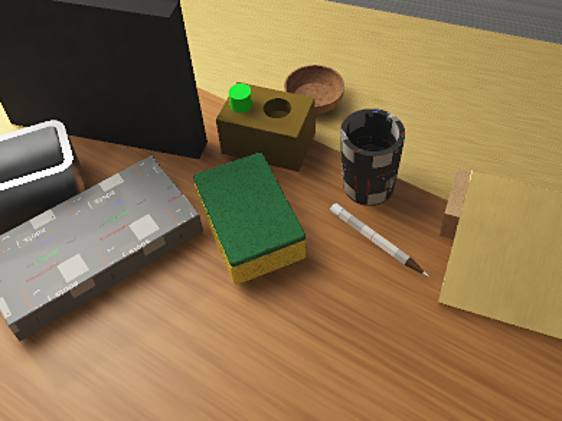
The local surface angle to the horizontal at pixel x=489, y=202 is 27°.
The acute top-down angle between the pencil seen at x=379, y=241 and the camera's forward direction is 42°.
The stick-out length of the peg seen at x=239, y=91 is 0.7 inches.
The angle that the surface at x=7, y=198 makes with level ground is 90°.
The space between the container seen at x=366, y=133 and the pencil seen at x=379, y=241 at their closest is 0.6 inches.
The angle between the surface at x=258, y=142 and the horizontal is 90°.
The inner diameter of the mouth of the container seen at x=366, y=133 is 1.7 inches.
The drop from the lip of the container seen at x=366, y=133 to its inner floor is 2.5 inches.
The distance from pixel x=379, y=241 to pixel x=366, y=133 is 3.8 inches.
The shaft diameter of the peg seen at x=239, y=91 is 0.8 inches.
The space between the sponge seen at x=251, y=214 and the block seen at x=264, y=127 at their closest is 0.5 inches.
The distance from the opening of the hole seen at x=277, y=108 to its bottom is 0.7 inches.
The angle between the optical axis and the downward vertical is 36°.
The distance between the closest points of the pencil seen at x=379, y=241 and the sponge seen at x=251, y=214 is 1.5 inches.
